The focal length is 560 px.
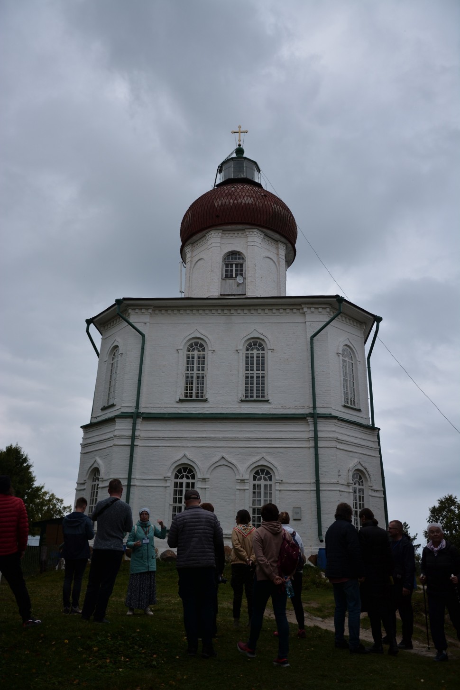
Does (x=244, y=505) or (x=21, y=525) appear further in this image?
(x=244, y=505)

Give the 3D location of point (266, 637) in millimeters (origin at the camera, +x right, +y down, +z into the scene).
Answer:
(513, 4080, 7863)

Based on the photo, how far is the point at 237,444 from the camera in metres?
18.2

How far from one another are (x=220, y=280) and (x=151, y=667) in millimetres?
17306

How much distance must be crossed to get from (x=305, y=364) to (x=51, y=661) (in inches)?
559

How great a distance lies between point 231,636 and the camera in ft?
25.1

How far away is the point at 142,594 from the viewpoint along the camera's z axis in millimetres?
8547

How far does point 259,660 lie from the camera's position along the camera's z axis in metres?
6.59

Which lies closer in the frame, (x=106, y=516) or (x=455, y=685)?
(x=455, y=685)

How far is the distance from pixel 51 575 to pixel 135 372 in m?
6.93

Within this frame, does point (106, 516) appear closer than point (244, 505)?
Yes

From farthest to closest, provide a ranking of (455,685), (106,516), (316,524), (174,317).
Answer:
(174,317) > (316,524) > (106,516) > (455,685)

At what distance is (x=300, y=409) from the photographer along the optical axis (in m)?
18.5

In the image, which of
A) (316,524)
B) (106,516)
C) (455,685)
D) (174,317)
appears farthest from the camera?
(174,317)

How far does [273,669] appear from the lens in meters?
6.27

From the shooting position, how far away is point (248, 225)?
22.8 m

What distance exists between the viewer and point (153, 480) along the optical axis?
18062 millimetres

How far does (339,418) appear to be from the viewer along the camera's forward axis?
1827cm

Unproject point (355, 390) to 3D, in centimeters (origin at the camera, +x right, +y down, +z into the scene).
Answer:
(444, 159, 1992)

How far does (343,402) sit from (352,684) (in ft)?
44.1

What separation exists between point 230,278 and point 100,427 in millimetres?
7674

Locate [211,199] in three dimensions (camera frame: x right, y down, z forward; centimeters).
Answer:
(-75, -601, 2325)

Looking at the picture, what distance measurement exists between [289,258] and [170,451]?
10338mm
